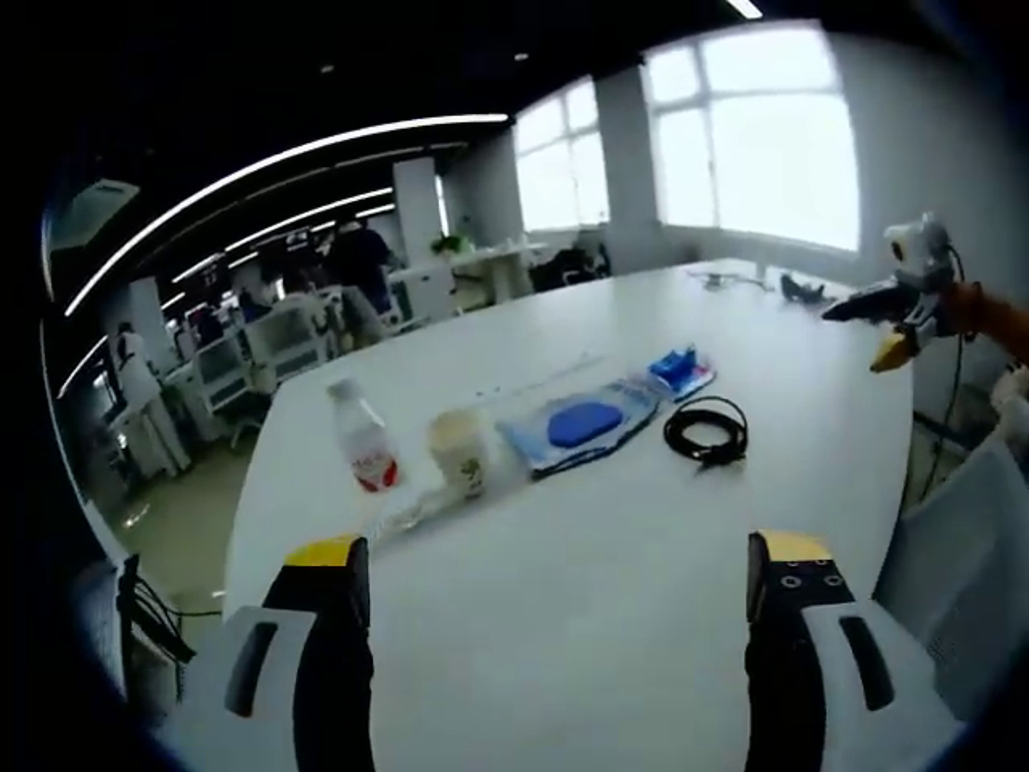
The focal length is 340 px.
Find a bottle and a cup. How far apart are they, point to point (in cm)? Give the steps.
Bottle: at (362, 435), depth ≈ 27.3 cm
Cup: at (455, 435), depth ≈ 34.3 cm
Offset across the image ≈ 7.1 cm
Depth offset = 34.3 − 27.3 = 7.0 cm
Distance = √(offset across the image² + depth offset²) = √(7.1² + 7.0²) = 10.0 cm
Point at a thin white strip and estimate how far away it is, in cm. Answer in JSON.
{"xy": [380, 129], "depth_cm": 266.1}
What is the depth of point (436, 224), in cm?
504.9
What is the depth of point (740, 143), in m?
1.670
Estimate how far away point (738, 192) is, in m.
1.900
